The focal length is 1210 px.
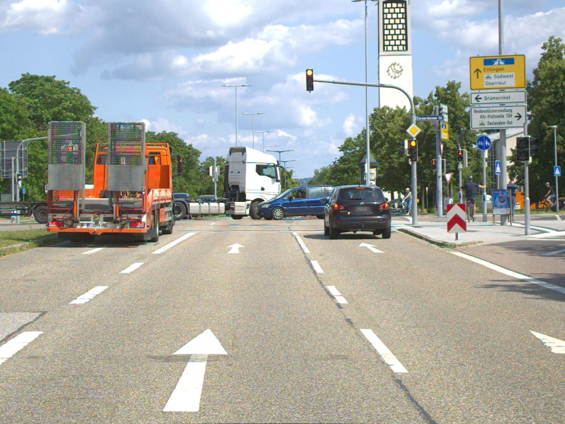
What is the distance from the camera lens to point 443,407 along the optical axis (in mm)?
8730

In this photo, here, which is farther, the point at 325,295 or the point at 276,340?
the point at 325,295

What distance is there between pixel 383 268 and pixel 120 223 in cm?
973

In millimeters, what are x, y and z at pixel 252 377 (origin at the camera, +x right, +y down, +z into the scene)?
(-245, 1334, 9836)

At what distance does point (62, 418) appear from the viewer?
8.09 m

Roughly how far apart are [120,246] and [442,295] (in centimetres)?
1479

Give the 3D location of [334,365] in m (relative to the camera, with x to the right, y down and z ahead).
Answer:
(0.46, 1.34, 10.62)

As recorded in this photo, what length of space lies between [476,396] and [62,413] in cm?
309

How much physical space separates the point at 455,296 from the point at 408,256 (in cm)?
921

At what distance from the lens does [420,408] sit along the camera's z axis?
868 cm

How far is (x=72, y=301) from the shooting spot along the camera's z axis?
16.3m

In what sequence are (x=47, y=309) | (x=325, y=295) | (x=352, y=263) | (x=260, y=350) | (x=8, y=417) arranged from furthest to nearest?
(x=352, y=263)
(x=325, y=295)
(x=47, y=309)
(x=260, y=350)
(x=8, y=417)

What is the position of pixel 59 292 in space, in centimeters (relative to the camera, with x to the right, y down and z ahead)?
(-328, 118, 1779)

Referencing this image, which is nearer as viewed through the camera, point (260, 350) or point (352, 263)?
point (260, 350)

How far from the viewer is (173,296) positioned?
56.3ft

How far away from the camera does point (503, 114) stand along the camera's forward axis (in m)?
42.5

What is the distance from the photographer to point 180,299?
16677 millimetres

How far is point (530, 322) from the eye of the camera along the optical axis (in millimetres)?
14185

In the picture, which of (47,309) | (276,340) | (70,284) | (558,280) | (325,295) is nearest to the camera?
(276,340)

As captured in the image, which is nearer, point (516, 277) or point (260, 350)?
point (260, 350)

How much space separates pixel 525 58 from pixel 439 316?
95.3ft

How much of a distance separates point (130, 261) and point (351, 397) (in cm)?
1635

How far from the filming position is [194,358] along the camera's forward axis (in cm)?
1099
